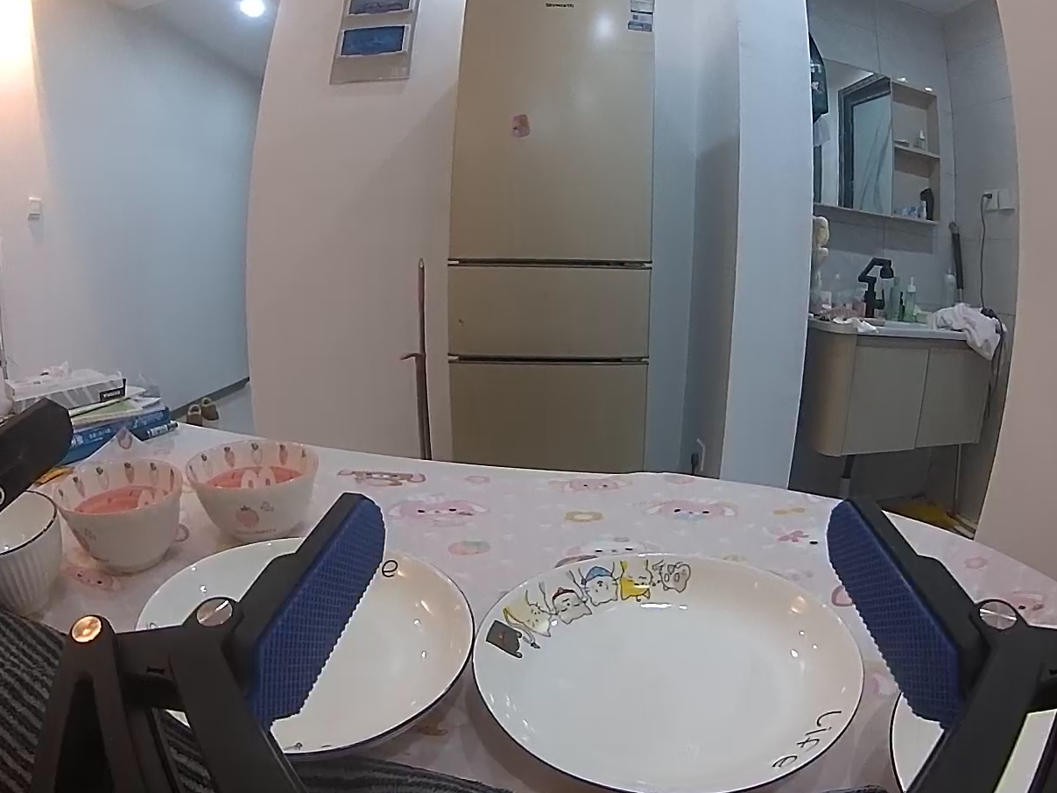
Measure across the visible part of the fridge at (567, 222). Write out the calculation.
Actual size ~ 51.4 cm
Edges: (450, 220), (651, 225)
Size in the image = sqrt((651 - 450)**2 + (225 - 220)**2) = 201 px
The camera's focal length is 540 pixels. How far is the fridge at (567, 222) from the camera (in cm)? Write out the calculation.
Depth = focal length * actual size / size in the image = 540 * 51.4 / 201 = 138.1 cm
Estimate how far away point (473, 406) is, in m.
1.37
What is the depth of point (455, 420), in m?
1.37
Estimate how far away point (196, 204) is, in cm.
267.7
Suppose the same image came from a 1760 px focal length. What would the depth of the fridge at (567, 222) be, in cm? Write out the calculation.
Depth = focal length * actual size / size in the image = 1760 * 51.4 / 201 = 450.1 cm
